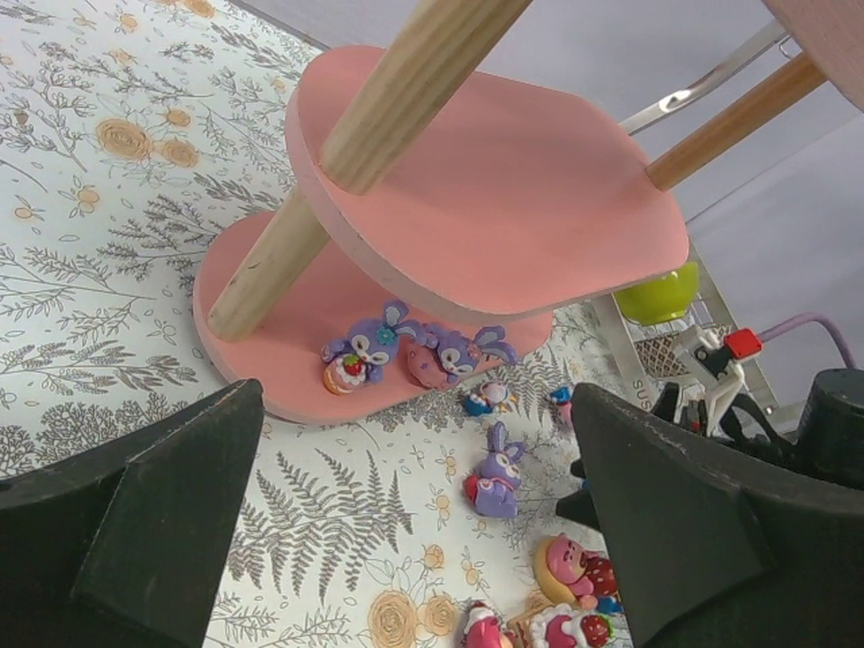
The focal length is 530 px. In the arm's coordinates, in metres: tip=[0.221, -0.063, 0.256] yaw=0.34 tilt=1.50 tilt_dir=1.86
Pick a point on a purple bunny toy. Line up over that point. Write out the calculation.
Purple bunny toy: at (493, 482)
Spot straight below the gripper: (180, 546)
Error right in the picture ~ 0.223 m
Error up in the picture ~ 0.075 m
Picture right, in the arm's axes = (cos(yaw), sin(yaw)) = (cos(0.34), sin(0.34)) = (0.943, 0.333)
Picture up, in the arm's axes = (-sin(yaw), cos(yaw)) = (-0.333, 0.943)
Move = error right * picture right + error up * picture up = 0.223 * (0.943, 0.333) + 0.075 * (-0.333, 0.943) = (0.185, 0.145) m
Target = tip + move = (0.221, -0.063) + (0.185, 0.145) = (0.406, 0.082) m
Length of the move = sqrt(0.185**2 + 0.145**2) = 0.235 m
Lined up already (within 0.02 m)? 0.235 >= 0.02, so no
